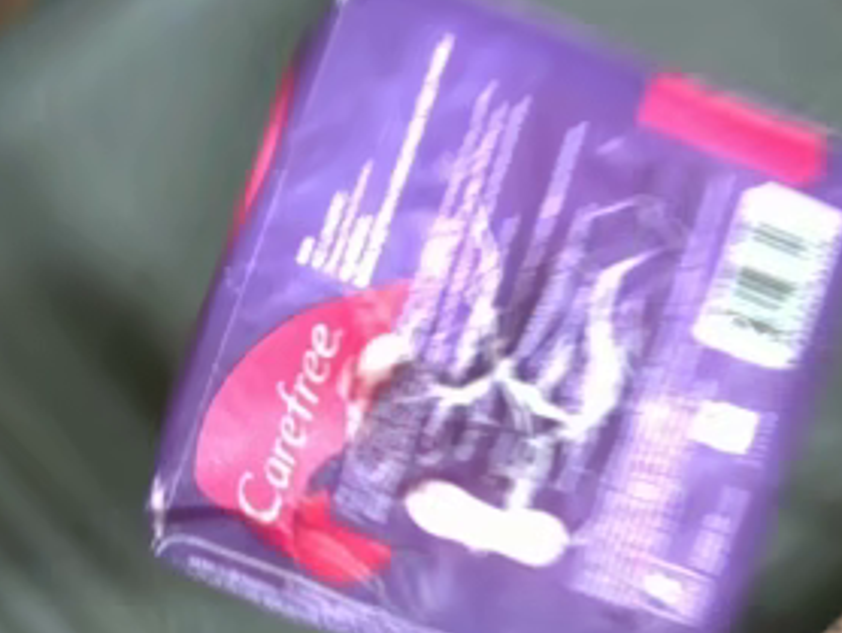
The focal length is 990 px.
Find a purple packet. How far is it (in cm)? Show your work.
Position in the image: (489, 410)
Endpoints: (232, 248), (793, 442)
Apparent span = √((793 − 232)² + (442 − 248)²) = 594 px
Physical span ≈ 11.5 cm
Distance from the camera = focal length × physical span ÷ apparent span = 990 × 11.5 ÷ 594 = 19.2 cm
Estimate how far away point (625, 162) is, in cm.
18.9
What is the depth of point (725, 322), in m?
0.192
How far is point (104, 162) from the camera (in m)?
0.231
